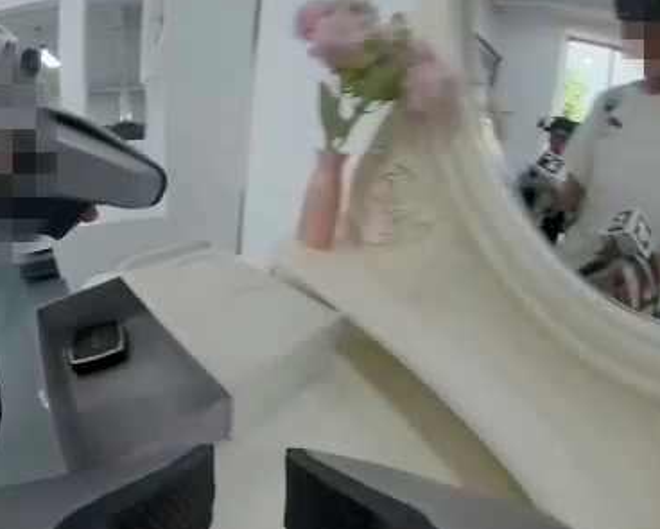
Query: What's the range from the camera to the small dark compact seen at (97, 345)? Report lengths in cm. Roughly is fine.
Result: 21 cm
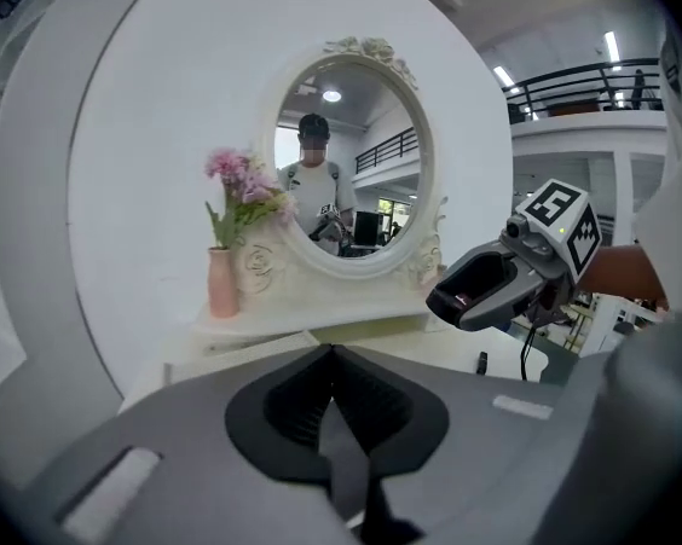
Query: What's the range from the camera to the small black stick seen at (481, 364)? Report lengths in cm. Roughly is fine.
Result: 35 cm
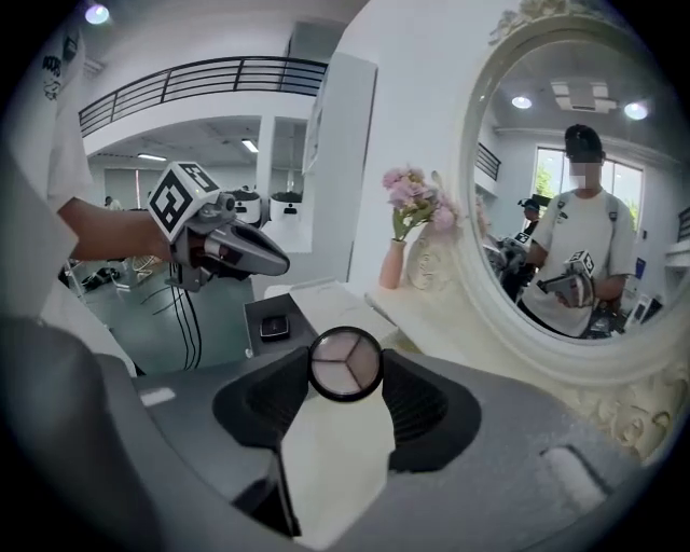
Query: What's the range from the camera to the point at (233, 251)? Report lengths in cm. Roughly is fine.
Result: 17 cm
